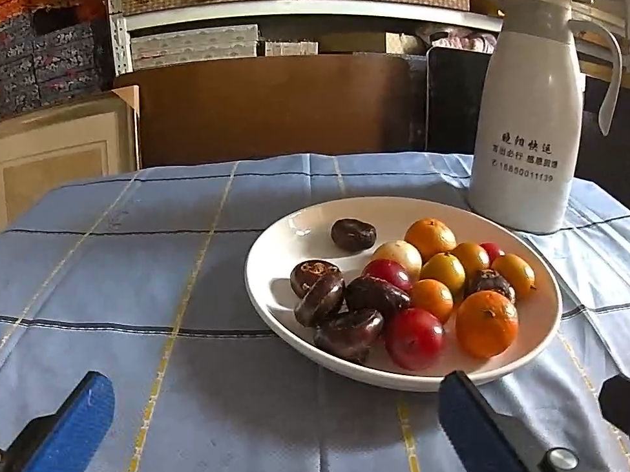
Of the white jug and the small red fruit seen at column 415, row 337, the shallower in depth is the small red fruit.
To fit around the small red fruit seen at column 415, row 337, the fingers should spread 0.037 meters.
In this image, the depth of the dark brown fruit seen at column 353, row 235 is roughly 0.361 meters.
